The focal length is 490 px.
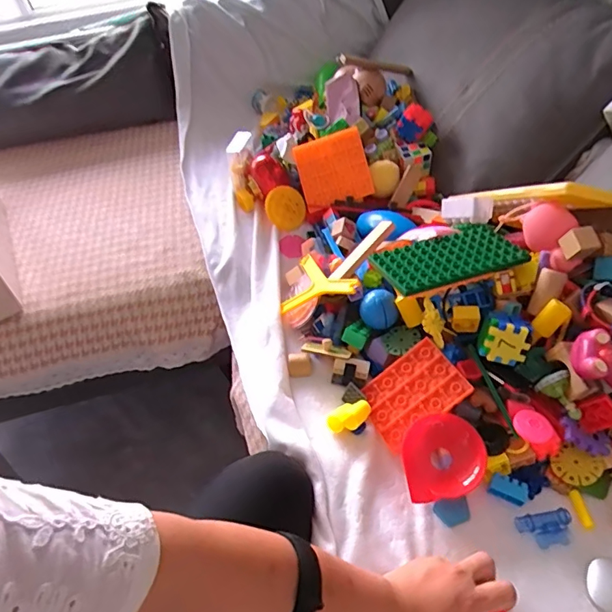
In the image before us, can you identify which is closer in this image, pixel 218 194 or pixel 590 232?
pixel 590 232

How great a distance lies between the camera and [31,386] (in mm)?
830

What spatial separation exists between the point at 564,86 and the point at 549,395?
49.4 cm

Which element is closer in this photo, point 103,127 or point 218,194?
point 218,194

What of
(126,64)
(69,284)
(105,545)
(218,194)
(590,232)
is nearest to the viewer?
(105,545)

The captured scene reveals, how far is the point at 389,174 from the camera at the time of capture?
88.2cm

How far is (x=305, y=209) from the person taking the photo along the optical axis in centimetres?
89.8

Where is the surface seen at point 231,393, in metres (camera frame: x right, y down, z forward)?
(-0.115, 0.135, 0.751)

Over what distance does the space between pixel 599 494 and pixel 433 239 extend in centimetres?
36.3

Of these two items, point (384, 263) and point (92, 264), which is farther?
point (92, 264)

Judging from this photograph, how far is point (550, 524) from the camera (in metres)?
0.53

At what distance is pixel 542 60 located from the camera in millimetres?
787

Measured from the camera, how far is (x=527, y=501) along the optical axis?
544mm

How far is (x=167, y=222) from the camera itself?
912mm

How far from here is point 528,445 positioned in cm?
55.1

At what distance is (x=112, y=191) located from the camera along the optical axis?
1.02 meters

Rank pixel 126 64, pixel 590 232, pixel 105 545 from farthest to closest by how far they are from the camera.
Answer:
pixel 126 64 > pixel 590 232 > pixel 105 545

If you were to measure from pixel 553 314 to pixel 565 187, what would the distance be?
0.525 feet

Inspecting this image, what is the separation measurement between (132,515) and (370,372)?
43.3 centimetres

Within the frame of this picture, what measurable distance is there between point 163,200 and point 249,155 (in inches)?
7.77

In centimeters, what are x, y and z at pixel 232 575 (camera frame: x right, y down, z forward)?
(-4.8, 17.3, 31.3)

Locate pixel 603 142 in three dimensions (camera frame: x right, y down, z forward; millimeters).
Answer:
(474, -260, 773)

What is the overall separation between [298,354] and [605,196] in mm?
450
